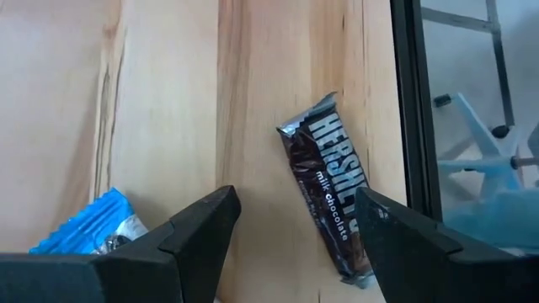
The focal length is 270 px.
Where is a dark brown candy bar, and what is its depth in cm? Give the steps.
Location: (318, 171)
Endpoints: (305, 111), (369, 283)
Size in the image = √((369 − 305)² + (283 − 111)²) = 184 px
Actual size ≈ 7.9 cm
Depth = focal length × actual size / size in the image = 270 × 7.9 / 184 = 11.6 cm
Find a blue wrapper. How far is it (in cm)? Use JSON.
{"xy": [105, 225], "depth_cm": 9.1}
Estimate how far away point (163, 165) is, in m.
0.109
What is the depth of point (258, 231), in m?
0.117
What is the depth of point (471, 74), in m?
1.214
